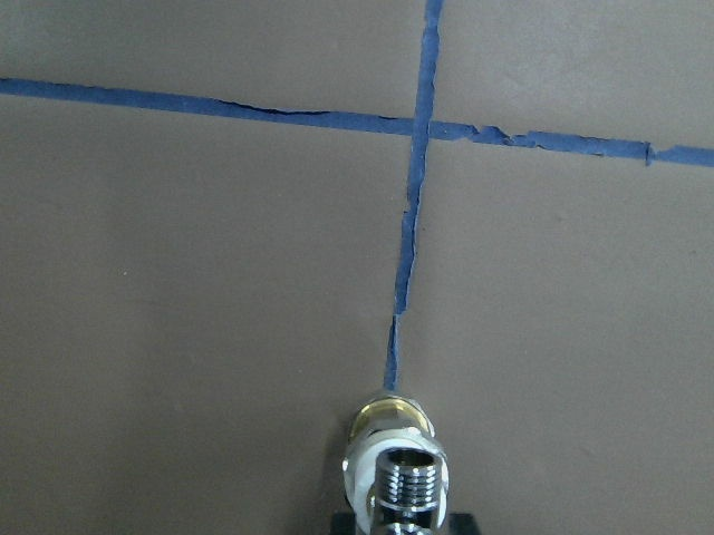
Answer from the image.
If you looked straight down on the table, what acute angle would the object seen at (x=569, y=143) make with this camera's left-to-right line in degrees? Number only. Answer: 6
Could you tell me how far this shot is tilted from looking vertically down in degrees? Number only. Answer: 4
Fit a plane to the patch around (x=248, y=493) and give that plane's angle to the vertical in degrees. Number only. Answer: 90
